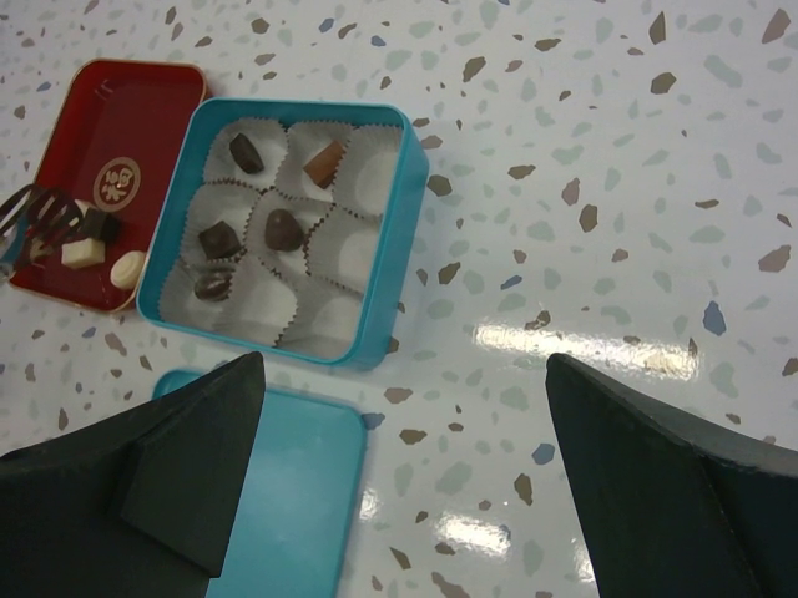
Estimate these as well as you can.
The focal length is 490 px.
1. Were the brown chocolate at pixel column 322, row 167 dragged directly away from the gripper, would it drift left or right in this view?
left
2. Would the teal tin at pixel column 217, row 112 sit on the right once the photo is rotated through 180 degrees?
yes
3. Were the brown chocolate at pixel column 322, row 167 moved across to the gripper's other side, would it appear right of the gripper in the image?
yes
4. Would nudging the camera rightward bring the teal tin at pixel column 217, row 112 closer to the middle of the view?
no
